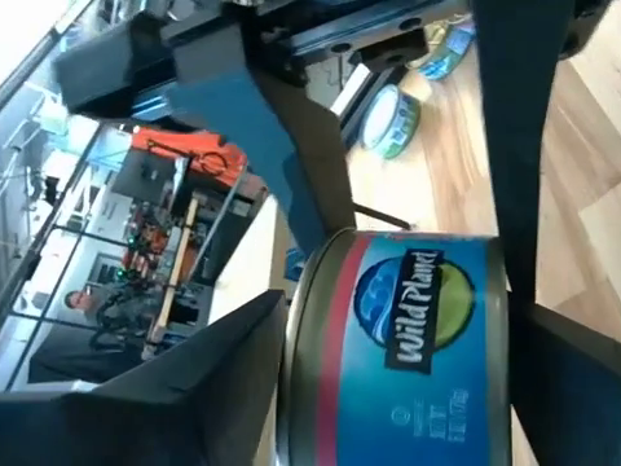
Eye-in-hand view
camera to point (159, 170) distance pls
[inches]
168.0 inches, roughly.

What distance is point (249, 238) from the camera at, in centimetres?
It's 43.2 centimetres away.

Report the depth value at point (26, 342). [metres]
About 3.948 metres from the camera.

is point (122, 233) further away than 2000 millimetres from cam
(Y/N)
Y

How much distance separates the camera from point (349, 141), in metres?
Roughly 0.653 metres from the viewpoint.

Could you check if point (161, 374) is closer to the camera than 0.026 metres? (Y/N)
N

